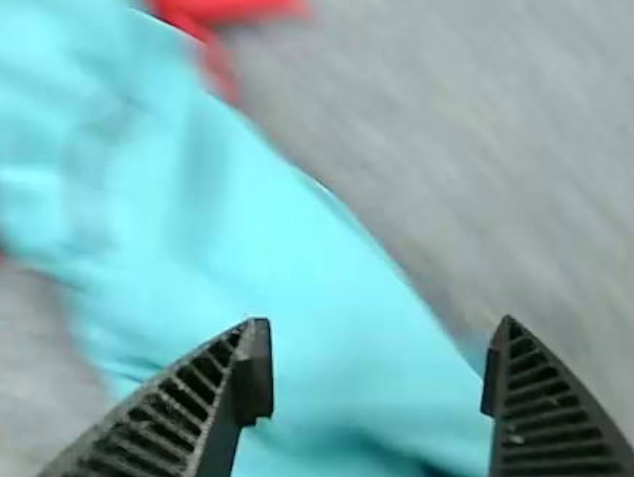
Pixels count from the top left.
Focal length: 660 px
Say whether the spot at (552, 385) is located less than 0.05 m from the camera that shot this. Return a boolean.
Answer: False
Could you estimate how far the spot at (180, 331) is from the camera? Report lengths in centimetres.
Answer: 22.9
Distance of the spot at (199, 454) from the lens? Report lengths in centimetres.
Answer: 9.5
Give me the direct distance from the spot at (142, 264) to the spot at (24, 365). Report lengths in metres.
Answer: 0.068
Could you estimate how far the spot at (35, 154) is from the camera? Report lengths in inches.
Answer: 9.5
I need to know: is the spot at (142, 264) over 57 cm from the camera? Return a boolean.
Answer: False
